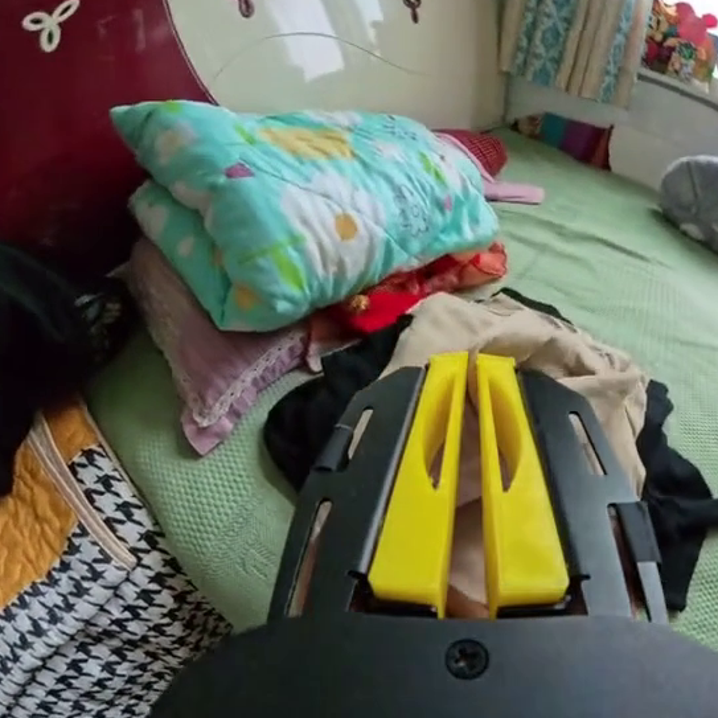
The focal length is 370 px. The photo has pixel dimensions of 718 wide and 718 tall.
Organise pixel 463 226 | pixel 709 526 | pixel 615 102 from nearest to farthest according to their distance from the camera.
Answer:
1. pixel 709 526
2. pixel 463 226
3. pixel 615 102

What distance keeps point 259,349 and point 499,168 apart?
923 mm

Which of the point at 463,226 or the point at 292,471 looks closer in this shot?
the point at 292,471

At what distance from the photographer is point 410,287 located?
1.674ft

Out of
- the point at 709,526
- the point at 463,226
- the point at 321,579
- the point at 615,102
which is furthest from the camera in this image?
the point at 615,102

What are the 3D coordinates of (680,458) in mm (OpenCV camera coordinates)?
(352, 113, 298)

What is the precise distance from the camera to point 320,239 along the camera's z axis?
0.343 meters

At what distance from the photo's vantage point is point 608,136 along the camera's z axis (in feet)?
3.492

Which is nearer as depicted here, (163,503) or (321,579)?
(321,579)

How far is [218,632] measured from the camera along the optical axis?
1.375ft

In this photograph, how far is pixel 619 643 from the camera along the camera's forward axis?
36 mm

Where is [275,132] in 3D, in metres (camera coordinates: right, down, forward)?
(-0.111, -0.257, 0.395)

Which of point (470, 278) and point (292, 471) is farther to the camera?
point (470, 278)

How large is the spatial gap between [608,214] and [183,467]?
108.1cm

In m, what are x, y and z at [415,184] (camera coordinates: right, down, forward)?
(0.061, -0.221, 0.442)

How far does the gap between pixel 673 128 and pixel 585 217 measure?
746 mm

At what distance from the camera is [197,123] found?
1.103ft

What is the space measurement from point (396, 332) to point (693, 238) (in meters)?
1.062

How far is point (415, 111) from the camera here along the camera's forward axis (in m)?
0.924

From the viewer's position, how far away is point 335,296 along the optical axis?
394 mm

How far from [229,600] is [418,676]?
347mm

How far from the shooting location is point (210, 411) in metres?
0.373

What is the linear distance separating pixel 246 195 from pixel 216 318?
0.124m
